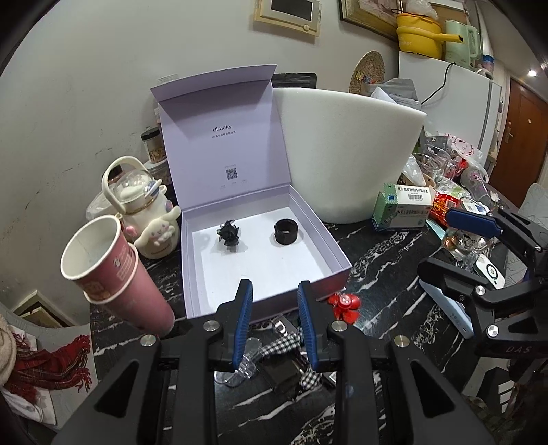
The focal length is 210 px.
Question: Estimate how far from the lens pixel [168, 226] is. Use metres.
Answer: 0.321

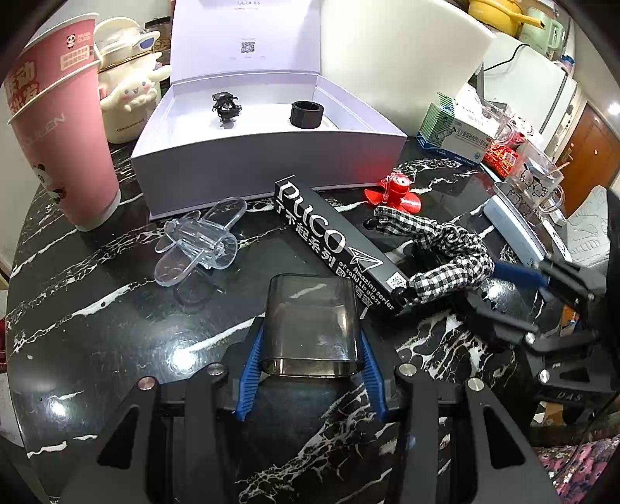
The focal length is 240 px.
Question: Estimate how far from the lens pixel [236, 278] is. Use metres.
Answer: 0.144

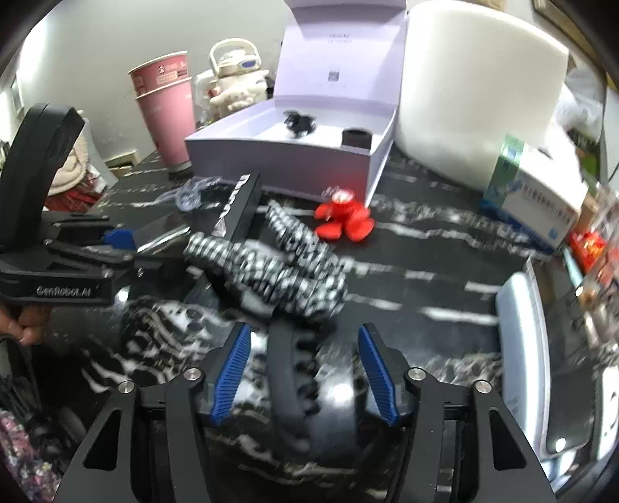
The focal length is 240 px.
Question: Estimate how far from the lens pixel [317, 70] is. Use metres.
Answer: 0.310

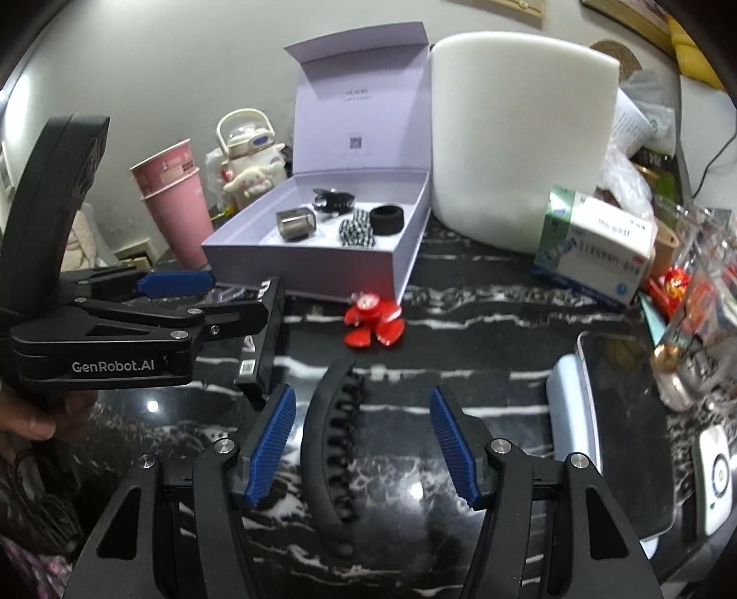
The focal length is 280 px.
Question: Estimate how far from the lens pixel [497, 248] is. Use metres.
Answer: 0.302

